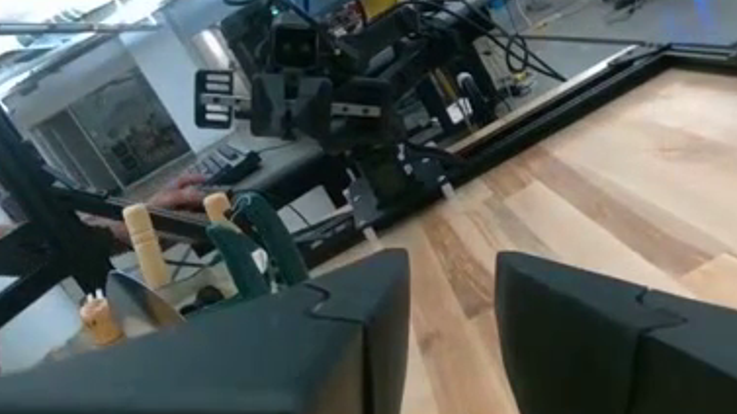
camera to point (63,116) longer than camera to point (491,366)? Yes or no?
yes
Point (595,250) or point (468,235), which one's closer?
point (595,250)
How much deeper does point (210,75) sit in the image than point (278,360)?
0.553 metres
For this image, determine the depth of point (608,98).
0.765 metres
